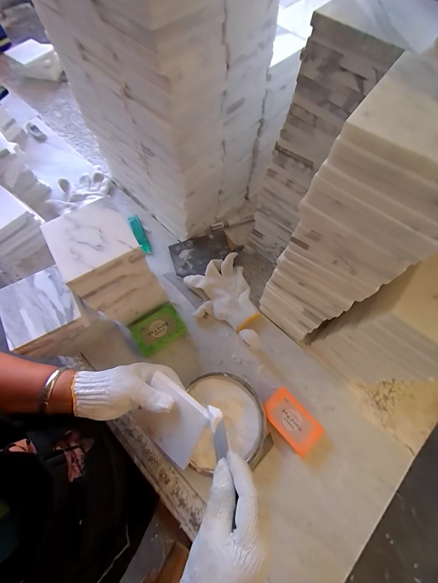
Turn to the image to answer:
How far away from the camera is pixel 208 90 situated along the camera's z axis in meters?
0.34

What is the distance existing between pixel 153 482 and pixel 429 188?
535 millimetres

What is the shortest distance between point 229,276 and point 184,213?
15.7 cm

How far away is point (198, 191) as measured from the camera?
481 mm

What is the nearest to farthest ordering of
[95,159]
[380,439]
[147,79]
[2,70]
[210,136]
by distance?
[147,79] < [210,136] < [380,439] < [95,159] < [2,70]

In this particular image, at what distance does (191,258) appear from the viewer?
1.885ft

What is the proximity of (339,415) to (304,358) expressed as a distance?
112 mm

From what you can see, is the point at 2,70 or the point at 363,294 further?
the point at 2,70

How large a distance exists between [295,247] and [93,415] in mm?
337

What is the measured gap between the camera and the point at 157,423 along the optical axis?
1.203 ft

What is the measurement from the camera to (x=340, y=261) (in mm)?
257

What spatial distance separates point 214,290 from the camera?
1.731 ft

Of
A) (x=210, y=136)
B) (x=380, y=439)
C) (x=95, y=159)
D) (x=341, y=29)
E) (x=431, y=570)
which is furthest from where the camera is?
(x=431, y=570)

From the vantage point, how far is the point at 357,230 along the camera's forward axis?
213mm

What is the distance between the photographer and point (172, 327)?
1.605 feet

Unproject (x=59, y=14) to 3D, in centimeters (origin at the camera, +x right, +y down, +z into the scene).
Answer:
(-22.1, -38.4, 35.1)

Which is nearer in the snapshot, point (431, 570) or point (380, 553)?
point (431, 570)

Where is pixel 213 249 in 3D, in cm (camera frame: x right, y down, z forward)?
(-1.3, -9.7, 59.4)

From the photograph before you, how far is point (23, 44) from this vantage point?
2.665 ft

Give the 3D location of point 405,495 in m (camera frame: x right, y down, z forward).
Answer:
(0.878, 0.962, 1.196)

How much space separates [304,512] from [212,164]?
607 mm

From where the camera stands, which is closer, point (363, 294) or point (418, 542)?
point (363, 294)

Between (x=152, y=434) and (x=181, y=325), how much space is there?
0.19 metres
